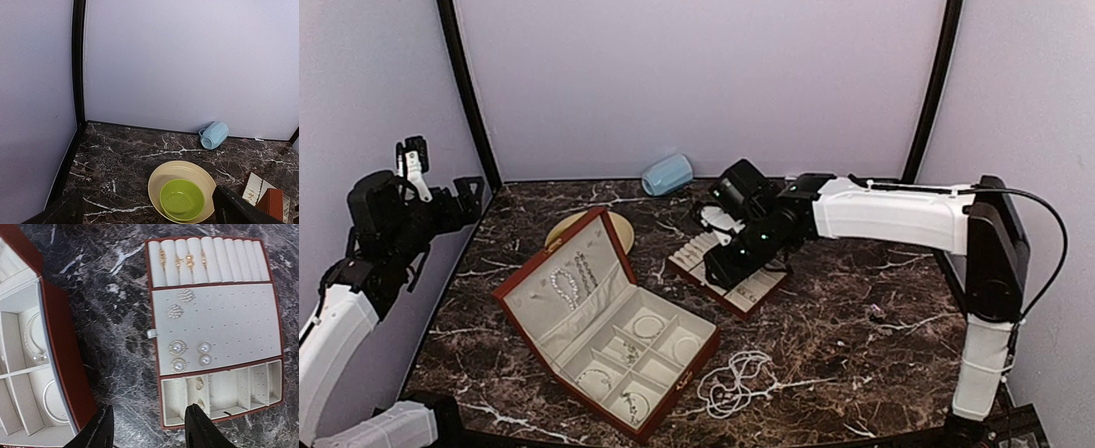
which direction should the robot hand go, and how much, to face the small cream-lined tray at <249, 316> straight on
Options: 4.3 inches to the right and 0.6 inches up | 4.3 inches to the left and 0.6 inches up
4.3 inches to the right and 0.6 inches up
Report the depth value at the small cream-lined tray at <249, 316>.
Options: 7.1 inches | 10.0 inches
7.1 inches
